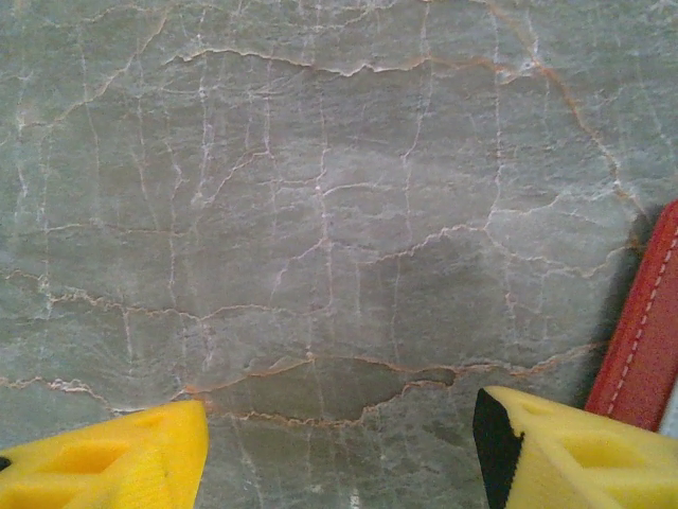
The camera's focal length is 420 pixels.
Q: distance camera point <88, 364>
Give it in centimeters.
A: 12.4 centimeters
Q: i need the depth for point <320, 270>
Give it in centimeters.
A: 11.2 centimeters
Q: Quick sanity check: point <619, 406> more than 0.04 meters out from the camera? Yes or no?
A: yes
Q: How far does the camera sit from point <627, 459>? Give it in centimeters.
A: 6.4 centimeters
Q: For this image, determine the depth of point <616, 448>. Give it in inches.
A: 2.7 inches
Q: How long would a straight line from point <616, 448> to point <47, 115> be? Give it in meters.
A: 0.171 meters
